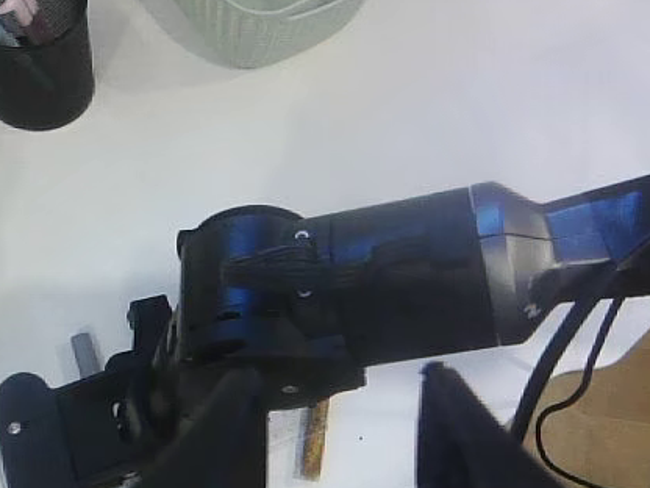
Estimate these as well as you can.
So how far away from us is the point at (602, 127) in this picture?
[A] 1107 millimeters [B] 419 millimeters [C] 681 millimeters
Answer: [C]
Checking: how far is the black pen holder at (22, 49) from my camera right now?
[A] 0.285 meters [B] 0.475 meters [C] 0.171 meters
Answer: [B]
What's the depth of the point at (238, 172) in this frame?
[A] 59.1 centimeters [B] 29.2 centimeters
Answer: [A]
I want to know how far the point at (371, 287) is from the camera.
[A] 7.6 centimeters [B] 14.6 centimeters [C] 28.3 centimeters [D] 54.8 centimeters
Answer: [C]
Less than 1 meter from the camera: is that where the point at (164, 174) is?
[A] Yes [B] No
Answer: [A]
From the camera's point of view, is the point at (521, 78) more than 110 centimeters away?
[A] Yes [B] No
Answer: [B]
